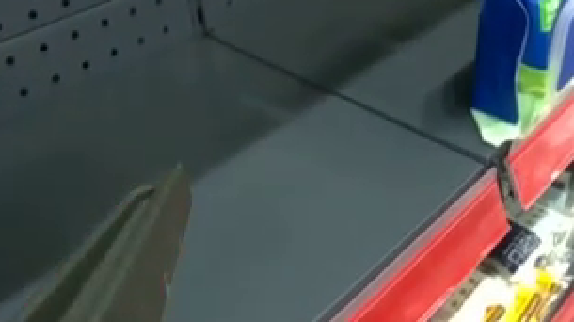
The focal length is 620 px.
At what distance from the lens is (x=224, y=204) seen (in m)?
0.40

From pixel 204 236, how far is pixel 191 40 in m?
0.27

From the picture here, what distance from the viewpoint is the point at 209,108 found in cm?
49.3

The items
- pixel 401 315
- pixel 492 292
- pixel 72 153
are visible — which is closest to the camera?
pixel 401 315

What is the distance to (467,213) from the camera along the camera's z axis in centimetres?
36.6

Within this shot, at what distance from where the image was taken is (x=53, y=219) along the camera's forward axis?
41.2cm

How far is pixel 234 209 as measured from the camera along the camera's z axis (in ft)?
1.27

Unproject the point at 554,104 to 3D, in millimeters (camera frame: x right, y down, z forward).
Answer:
(183, -39, 409)

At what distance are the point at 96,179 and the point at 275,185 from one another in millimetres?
123

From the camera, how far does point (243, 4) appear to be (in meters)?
0.62

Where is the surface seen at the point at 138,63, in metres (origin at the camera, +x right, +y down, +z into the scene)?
(-0.125, -0.082, 0.568)

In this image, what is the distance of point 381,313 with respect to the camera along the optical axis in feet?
1.07

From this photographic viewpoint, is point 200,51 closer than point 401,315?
No

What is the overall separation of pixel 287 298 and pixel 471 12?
1.207 ft

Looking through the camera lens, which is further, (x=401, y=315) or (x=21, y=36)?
(x=21, y=36)

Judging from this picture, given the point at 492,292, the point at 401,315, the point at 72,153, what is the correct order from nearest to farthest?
the point at 401,315, the point at 72,153, the point at 492,292

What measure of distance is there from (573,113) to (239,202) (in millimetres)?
256

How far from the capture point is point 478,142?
403 millimetres

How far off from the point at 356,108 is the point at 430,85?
0.06 metres

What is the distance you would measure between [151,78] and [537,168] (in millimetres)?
321

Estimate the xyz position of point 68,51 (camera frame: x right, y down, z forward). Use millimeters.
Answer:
(-167, -83, 525)

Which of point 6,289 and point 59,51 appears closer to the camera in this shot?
point 6,289

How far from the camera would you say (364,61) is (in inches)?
20.45
